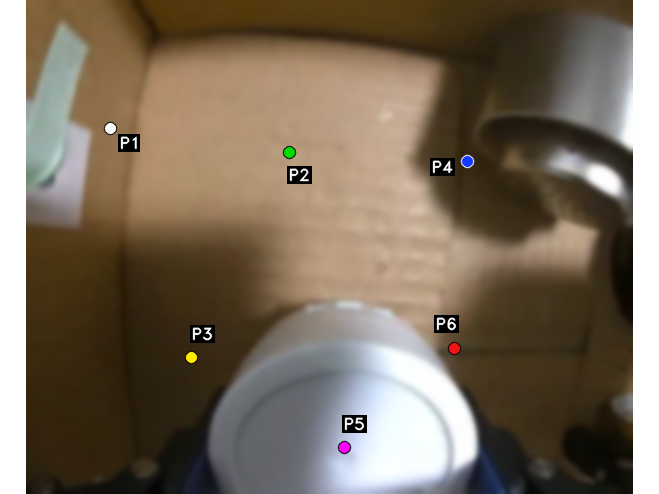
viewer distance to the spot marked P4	13.2cm.
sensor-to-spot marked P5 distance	7.9cm.
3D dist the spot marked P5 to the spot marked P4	10.6cm.
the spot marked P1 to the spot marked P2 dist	6.2cm.
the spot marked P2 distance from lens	12.5cm.
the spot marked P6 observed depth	13.4cm.
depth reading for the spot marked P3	12.5cm.
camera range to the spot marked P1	10.3cm.
